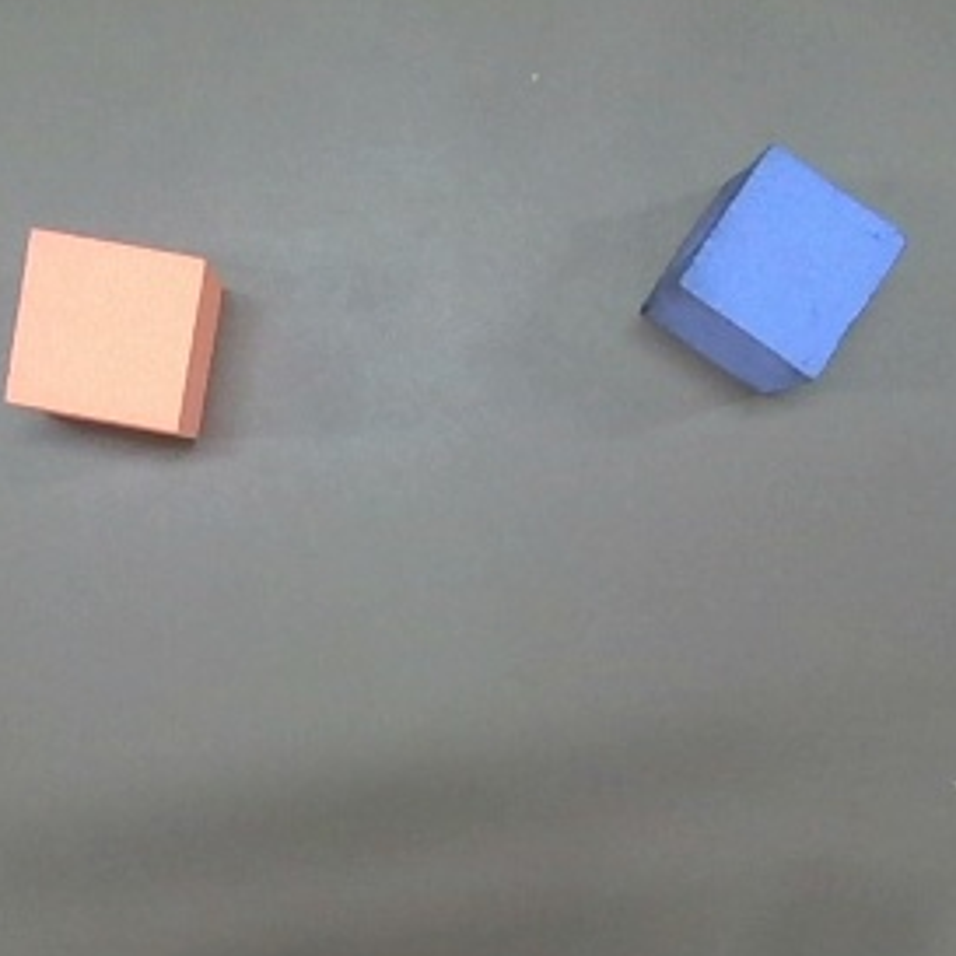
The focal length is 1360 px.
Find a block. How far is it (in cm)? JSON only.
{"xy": [782, 260], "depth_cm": 46.1}
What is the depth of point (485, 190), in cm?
51.5
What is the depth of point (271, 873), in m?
0.540
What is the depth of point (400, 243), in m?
0.516
